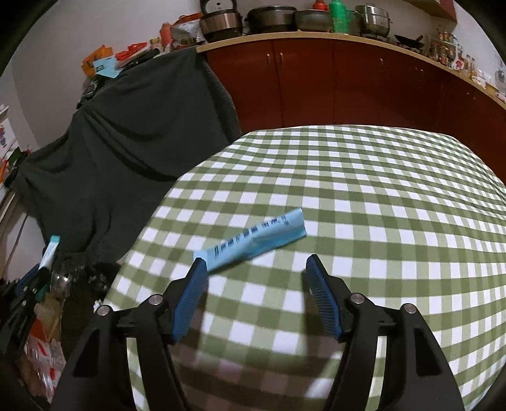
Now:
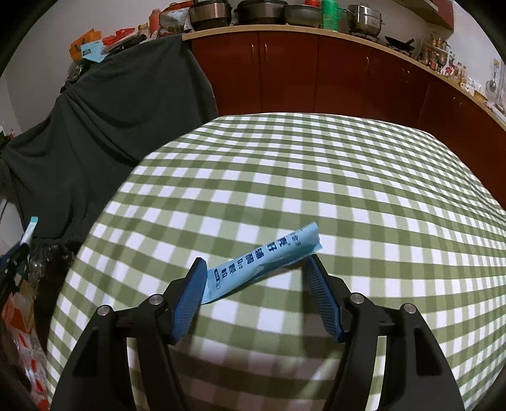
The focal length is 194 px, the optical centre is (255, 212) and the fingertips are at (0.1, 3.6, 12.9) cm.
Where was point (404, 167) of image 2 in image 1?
[422, 174]
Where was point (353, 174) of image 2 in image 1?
[370, 189]
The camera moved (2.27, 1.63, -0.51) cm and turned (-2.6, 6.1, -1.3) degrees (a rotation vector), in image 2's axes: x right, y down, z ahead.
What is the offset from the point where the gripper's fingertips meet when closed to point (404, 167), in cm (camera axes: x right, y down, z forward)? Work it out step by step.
Match in image 1: (422, 174)
Lens distortion: too large to triangulate
Depth ≈ 20.2 cm
Right of the camera ≈ 20.4 cm
Down from the camera ≈ -6.2 cm
From the fingertips = (right, down, depth) - fingertips = (20.4, -6.2, 20.2) - (0.1, 3.6, 12.9) = (20.3, -9.8, 7.3) cm
If I closed now, would that point be between the fingertips? no
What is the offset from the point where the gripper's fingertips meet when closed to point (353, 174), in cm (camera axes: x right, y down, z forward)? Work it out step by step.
Match in image 1: (370, 189)
Lens distortion: too large to triangulate
Depth ≈ 17.1 cm
Right of the camera ≈ 9.6 cm
Down from the camera ≈ -3.7 cm
From the fingertips = (right, down, depth) - fingertips = (9.6, -3.7, 17.1) - (0.1, 3.6, 12.9) = (9.5, -7.3, 4.2) cm
If I closed now, would that point be between the fingertips? no
